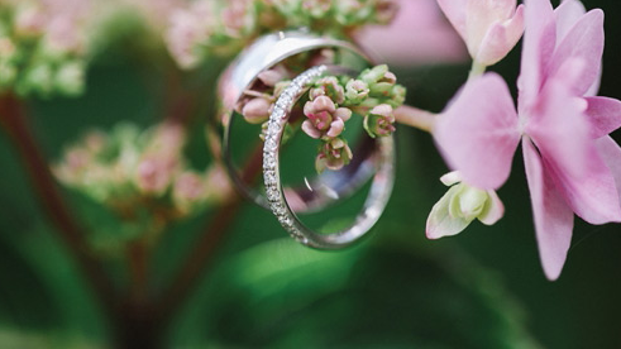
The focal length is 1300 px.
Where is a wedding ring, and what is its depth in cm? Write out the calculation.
Pixel: (280, 194)
Edges: (278, 97), (359, 238)
Apparent span = sqrt((359 - 278)^2 + (238 - 97)^2) = 163 px
True span: about 1.7 cm
Distance = focal length * true span / apparent span = 1300 * 1.7 / 163 = 13.6 cm
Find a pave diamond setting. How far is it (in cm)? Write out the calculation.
Pixel: (275, 152)
Edges: (285, 229), (296, 76)
Apparent span = sqrt((296 - 285)^2 + (229 - 76)^2) = 153 px
True span: about 1.6 cm
Distance = focal length * true span / apparent span = 1300 * 1.6 / 153 = 13.6 cm
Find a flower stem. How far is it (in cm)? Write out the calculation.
Pixel: (56, 200)
Edges: (0, 99), (114, 314)
Apparent span = sqrt((114 - 0)^2 + (314 - 99)^2) = 243 px
True span: about 3.2 cm
Distance = focal length * true span / apparent span = 1300 * 3.2 / 243 = 17.1 cm
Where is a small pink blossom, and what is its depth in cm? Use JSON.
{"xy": [545, 125], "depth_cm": 12.0}
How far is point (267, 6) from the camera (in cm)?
14.8
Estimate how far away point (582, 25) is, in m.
0.126
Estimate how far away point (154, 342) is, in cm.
18.0
